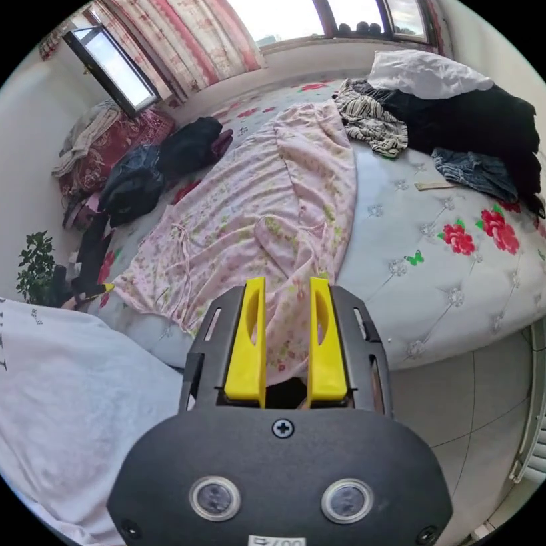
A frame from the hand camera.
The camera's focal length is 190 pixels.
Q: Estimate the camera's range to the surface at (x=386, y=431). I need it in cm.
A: roughly 3.6 centimetres
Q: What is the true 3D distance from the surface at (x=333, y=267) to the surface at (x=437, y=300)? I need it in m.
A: roughly 0.190 metres
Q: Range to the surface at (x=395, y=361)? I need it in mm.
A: roughly 233 millimetres
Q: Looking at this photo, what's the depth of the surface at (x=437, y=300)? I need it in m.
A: roughly 0.235 metres
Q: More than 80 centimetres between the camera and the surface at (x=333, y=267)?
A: no
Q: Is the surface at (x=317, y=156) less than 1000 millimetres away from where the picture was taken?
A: yes
